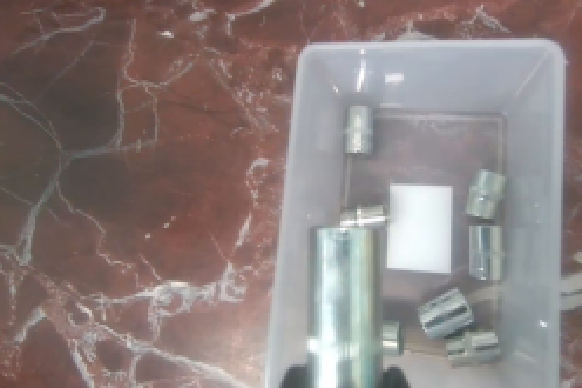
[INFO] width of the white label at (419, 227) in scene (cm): 4
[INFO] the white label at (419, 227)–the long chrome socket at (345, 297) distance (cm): 15
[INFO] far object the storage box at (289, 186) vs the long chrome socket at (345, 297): storage box
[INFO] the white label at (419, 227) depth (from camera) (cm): 22
